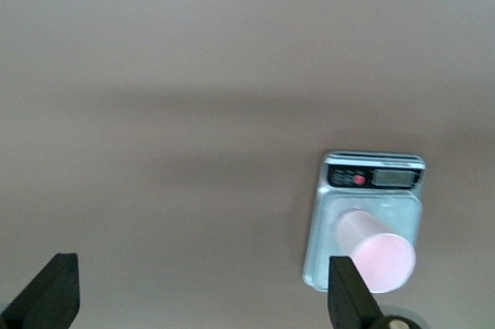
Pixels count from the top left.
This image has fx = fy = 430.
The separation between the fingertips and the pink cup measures 39 centimetres.
